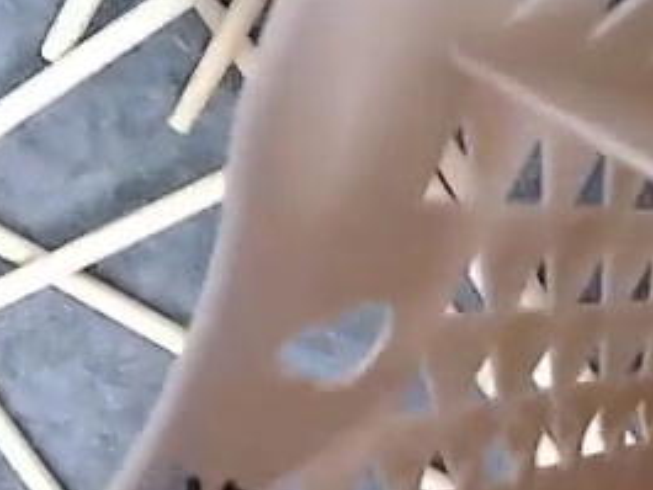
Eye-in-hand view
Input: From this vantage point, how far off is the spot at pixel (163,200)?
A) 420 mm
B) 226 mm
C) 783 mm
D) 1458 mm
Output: B)
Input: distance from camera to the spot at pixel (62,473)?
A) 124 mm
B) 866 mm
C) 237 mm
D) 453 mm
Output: C)
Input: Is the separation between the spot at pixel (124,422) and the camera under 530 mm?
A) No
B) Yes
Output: B)
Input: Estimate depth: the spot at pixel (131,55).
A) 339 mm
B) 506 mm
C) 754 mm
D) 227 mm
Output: D)
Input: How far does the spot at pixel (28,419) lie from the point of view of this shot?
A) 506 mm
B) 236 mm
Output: B)
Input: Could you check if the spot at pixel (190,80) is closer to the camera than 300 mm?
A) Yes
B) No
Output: A)
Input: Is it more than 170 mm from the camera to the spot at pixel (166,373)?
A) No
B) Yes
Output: B)
